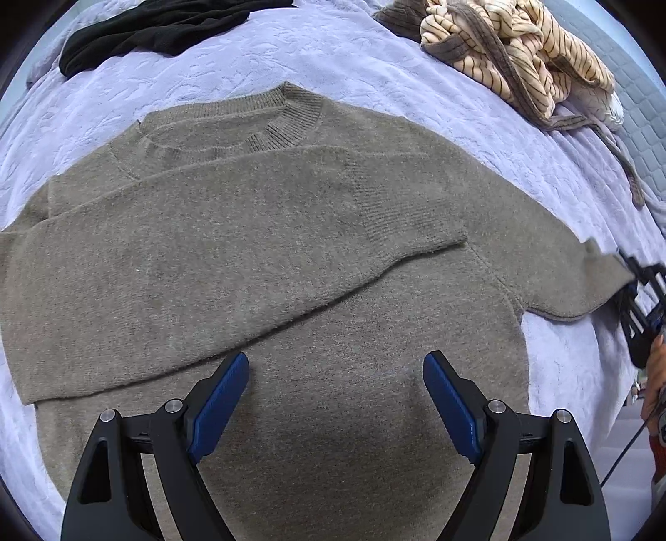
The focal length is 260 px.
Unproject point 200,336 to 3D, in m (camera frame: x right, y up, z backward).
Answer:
(-0.069, -0.028, -0.119)

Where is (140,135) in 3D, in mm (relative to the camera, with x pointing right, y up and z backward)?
(-156, 119, -137)

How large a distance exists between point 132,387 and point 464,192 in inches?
11.07

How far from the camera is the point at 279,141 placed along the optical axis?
16.0 centimetres

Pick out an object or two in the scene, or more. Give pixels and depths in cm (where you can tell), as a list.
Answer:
- olive-brown knit sweater (291, 258): 14.1 cm
- lavender bedspread (374, 62)
- black garment (158, 29)

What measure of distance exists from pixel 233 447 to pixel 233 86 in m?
0.28

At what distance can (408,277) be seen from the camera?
15.8 cm

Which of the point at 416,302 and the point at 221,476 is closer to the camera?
the point at 221,476

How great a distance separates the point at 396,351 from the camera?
142 mm

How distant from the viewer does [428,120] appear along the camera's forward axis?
21.5 cm

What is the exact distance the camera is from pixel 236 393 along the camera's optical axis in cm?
9.8

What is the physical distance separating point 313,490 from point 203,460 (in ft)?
0.21

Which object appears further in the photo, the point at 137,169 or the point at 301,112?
the point at 301,112

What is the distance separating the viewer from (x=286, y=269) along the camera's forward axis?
5.44 inches

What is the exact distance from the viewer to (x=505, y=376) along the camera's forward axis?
15.4 centimetres

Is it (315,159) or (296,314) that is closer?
(296,314)

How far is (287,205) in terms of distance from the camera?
0.487ft

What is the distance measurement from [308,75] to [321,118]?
0.08 metres
